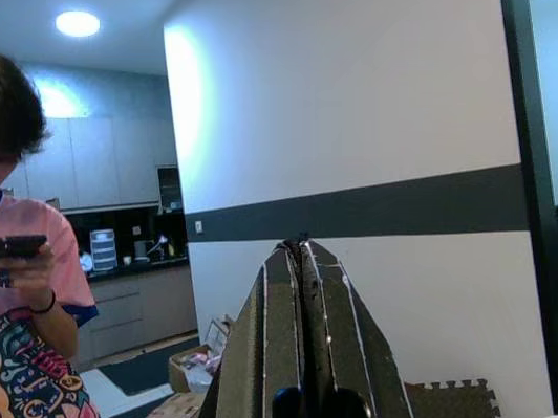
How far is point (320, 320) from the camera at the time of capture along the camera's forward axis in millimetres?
78

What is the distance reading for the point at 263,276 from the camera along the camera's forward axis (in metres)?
0.09

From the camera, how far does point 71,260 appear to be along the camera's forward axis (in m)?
0.86

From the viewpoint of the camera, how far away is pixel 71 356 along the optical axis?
2.711 ft

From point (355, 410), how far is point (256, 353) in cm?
1.8

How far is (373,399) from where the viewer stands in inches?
2.65

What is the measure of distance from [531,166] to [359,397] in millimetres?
1507

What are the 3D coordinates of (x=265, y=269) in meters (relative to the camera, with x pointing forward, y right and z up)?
(0.094, -0.003, -0.013)

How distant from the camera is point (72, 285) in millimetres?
850

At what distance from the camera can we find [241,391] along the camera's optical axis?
0.07 m

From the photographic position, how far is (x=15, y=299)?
74.7 cm

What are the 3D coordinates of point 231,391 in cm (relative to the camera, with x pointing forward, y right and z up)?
(7.0, -0.8, -3.0)

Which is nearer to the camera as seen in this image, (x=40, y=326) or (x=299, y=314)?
(x=299, y=314)

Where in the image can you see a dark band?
(369, 210)

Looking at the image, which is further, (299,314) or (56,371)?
(56,371)

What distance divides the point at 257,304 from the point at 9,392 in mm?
810
